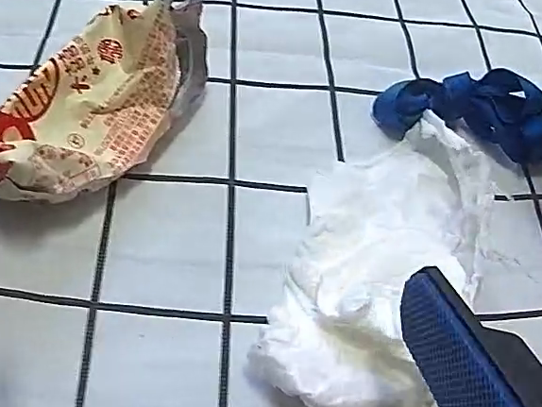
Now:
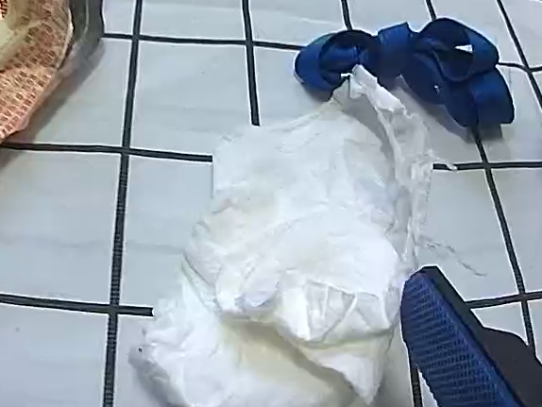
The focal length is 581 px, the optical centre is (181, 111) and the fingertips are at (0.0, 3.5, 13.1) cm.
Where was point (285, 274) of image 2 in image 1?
[374, 286]
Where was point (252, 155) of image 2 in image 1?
[341, 187]
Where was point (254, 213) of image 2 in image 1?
[346, 236]
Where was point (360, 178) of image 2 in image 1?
[431, 206]
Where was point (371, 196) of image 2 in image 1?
[441, 222]
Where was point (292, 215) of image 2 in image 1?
[376, 237]
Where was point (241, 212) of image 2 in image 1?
[335, 235]
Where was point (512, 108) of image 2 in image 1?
out of view
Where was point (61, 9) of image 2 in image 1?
[172, 56]
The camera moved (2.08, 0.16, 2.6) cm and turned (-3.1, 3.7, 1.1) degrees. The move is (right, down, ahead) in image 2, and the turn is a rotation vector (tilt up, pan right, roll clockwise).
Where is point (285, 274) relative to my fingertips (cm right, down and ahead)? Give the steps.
Match in image 1: (374, 286)
Lens distortion: too large to triangulate
Estimated depth ≈ 12.5 cm
Right of the camera ≈ 2.3 cm
Down from the camera ≈ 3.7 cm
Offset = (right, down, depth) - fingertips = (2.3, 3.7, 12.5) - (0.0, 3.5, 13.1) = (2.3, 0.2, -0.6) cm
Between the fingers? maybe
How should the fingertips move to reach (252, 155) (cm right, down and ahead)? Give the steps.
Match in image 1: (341, 187)
Lens distortion: too large to triangulate
Estimated depth ≈ 16.2 cm
Right of the camera = (x - centre x) × depth / focal length = (252 - 181) × 16.2 / 581 = 2.0 cm
Down from the camera = (y - centre y) × depth / focal length = (155 - 111) × 16.2 / 581 = 1.2 cm
Offset = (right, down, depth) - fingertips = (2.0, 1.2, 16.2) - (0.0, 3.5, 13.1) = (2.0, -2.3, 3.1) cm
Between the fingers? no
